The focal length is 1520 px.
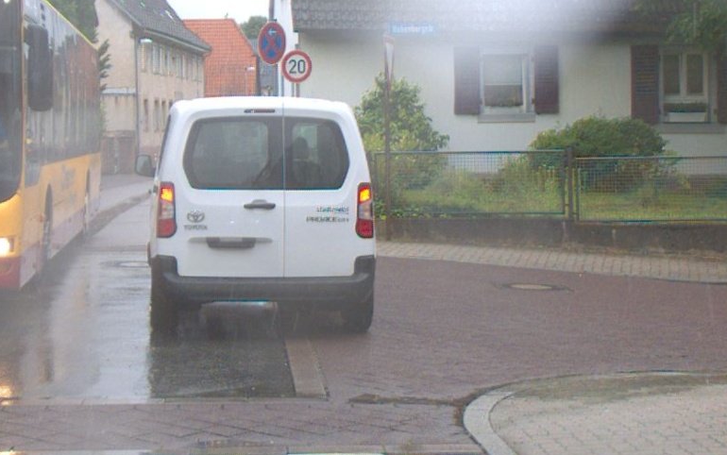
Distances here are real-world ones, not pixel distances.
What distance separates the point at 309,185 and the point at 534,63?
62.2ft

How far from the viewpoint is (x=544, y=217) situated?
20.1 metres

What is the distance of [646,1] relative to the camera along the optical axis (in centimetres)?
3055

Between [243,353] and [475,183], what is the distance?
13082mm

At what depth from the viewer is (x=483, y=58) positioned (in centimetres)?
2995

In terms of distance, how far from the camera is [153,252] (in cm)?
1207

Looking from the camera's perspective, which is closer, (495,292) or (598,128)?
(495,292)

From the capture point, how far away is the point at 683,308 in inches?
573

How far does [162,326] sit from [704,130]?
2064cm

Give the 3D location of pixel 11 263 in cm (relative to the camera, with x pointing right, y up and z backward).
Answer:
(-287, -29, -1235)

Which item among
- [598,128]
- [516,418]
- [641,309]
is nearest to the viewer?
[516,418]

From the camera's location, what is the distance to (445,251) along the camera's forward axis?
18.9m

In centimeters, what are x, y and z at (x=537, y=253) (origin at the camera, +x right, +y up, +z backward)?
(216, -30, -1913)

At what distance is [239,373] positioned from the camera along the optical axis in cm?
1130

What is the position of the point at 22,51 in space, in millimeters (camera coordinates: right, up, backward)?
(-2818, 1381, -12424)

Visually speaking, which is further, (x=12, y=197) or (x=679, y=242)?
(x=679, y=242)

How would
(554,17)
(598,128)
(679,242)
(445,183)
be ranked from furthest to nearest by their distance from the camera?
(554,17), (598,128), (445,183), (679,242)

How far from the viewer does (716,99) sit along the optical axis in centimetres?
3041

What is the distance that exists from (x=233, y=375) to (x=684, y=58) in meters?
20.8

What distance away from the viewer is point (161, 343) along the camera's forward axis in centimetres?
1149

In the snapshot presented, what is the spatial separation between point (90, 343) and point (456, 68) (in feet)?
62.8

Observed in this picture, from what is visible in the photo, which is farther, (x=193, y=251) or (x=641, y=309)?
(x=641, y=309)

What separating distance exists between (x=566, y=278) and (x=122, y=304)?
687 cm
